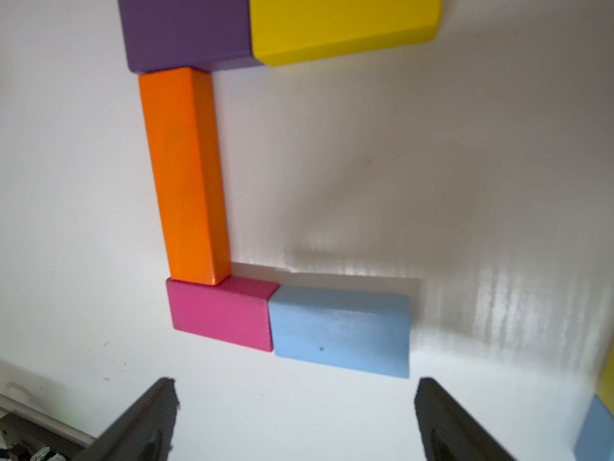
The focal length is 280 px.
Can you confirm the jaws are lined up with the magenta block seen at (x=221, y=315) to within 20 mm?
no

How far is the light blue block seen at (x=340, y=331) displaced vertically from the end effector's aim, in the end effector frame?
3 mm up

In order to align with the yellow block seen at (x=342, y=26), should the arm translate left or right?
right

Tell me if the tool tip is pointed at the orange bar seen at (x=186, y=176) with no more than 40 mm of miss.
no

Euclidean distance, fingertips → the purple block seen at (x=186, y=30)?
about 135 mm

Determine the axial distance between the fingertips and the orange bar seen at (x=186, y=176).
about 61 mm

